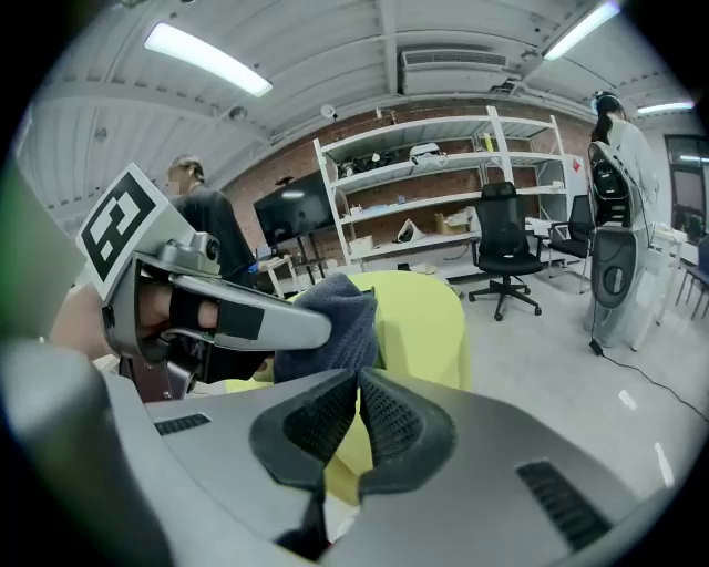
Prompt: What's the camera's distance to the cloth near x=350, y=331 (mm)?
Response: About 131 mm.

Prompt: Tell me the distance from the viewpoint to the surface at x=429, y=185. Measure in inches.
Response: About 81.8 in.

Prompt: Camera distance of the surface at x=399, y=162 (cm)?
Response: About 155.4 cm.

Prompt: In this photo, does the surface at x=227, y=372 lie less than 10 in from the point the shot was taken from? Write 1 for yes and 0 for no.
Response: 1

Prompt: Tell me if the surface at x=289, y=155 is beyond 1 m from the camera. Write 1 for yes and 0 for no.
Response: 1

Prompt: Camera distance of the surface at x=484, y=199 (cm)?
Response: About 137.8 cm.

